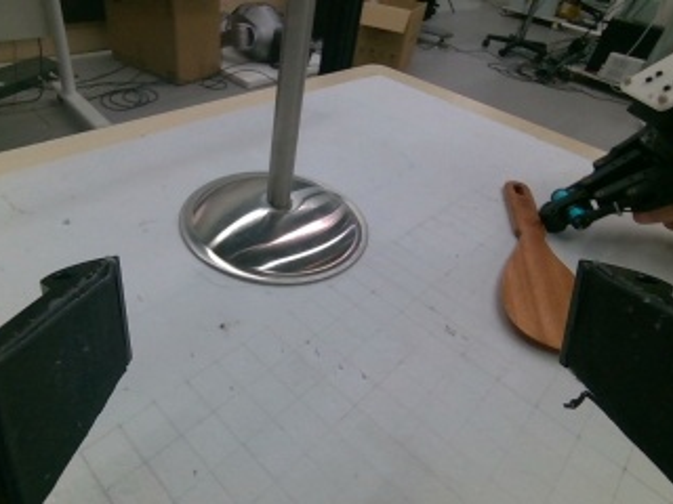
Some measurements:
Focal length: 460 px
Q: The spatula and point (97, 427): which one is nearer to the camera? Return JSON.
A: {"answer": "point (97, 427)"}
